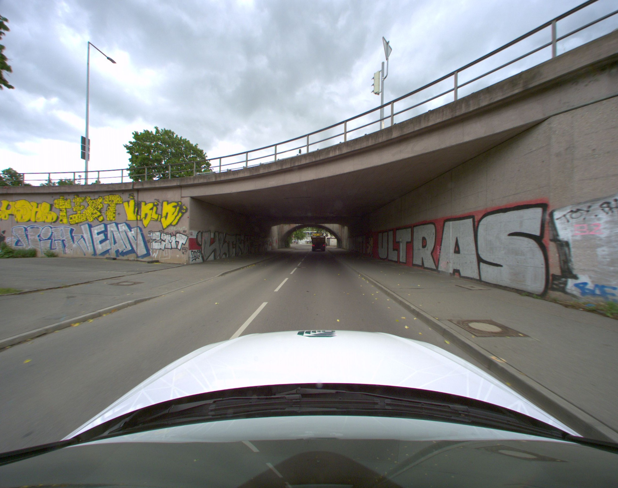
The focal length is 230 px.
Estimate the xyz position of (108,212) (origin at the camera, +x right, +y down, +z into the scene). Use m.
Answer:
(-14.76, -2.17, 16.64)

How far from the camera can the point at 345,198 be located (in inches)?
629

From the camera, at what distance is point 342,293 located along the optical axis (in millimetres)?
7272

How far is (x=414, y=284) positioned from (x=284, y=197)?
10399 mm

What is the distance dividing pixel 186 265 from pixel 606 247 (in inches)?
693

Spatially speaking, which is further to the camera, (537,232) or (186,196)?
(186,196)

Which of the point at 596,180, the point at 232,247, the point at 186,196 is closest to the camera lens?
the point at 596,180

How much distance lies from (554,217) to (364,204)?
13.4 metres

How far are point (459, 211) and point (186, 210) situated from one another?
1526 centimetres

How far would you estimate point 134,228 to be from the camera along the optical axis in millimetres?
16264

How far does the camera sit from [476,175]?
820cm

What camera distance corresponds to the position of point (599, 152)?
5.06m

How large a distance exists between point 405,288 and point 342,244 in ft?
146

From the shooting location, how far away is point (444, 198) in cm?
1026

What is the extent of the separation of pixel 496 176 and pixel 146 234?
1948 centimetres

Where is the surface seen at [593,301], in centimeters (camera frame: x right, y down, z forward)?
(612, 126, 506)

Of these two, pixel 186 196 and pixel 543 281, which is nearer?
pixel 543 281

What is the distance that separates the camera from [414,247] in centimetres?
1334

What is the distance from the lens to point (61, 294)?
21.6 ft

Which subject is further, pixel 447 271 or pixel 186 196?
pixel 186 196

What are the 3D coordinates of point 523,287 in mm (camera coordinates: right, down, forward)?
(5706, 1205, 6283)

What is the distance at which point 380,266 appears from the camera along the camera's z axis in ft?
47.1

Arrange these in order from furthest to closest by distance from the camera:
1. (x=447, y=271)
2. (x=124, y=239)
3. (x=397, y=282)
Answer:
1. (x=124, y=239)
2. (x=447, y=271)
3. (x=397, y=282)
